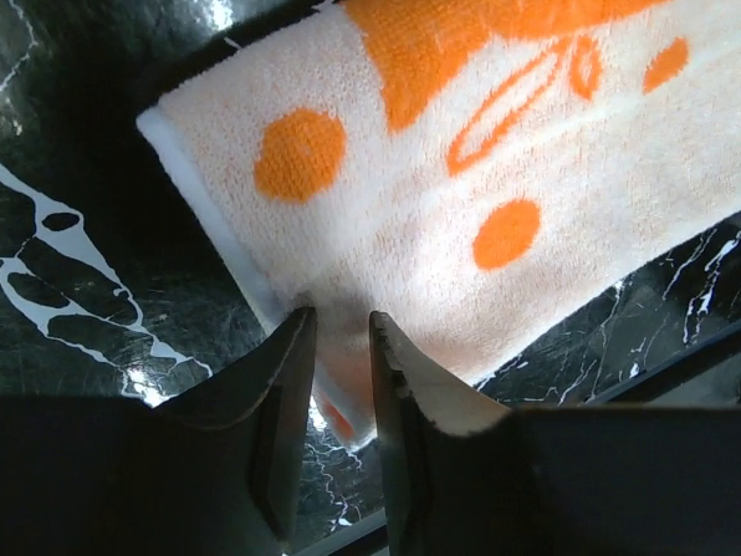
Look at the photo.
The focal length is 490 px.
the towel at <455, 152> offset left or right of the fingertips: right: 3.2cm
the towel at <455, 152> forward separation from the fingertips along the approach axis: 2.7cm
